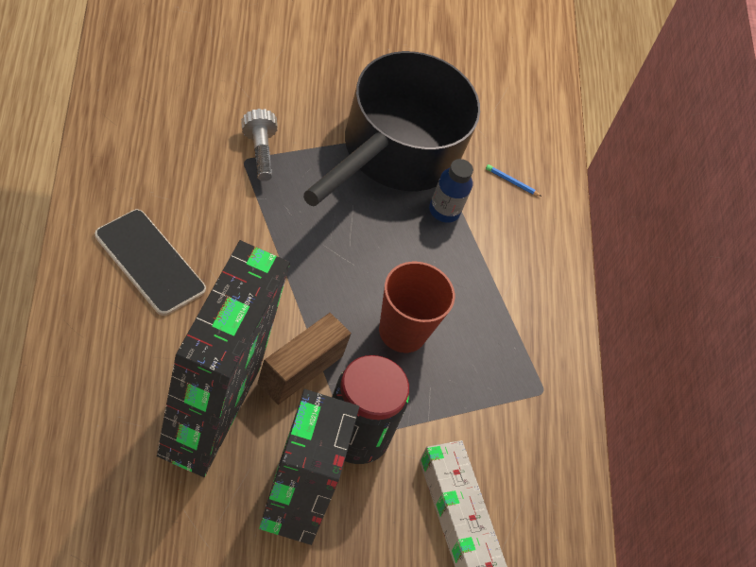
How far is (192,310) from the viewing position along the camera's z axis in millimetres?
1815

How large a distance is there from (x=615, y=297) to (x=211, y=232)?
0.921m

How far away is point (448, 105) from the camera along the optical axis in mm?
2052

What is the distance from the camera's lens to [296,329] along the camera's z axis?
1832 millimetres

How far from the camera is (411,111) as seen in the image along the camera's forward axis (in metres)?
2.066

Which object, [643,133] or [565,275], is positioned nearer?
[565,275]

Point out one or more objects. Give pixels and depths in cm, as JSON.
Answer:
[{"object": "box", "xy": [221, 357], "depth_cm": 151.6}, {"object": "phone", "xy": [150, 262], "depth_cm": 183.2}]

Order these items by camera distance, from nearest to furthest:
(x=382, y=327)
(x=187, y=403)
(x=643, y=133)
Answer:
(x=187, y=403) → (x=382, y=327) → (x=643, y=133)

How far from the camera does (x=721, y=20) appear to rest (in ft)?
7.338

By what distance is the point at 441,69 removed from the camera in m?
2.017

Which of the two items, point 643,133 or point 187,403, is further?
point 643,133

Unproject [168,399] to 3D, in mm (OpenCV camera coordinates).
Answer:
(-226, 125, 1583)

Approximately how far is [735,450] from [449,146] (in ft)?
1.842

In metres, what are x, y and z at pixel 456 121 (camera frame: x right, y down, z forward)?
(0.110, -0.226, 2.049)

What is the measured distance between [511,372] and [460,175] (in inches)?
10.42

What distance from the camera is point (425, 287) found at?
6.022 feet

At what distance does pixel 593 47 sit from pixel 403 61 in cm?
141.7

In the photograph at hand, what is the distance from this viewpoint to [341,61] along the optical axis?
2.097 m
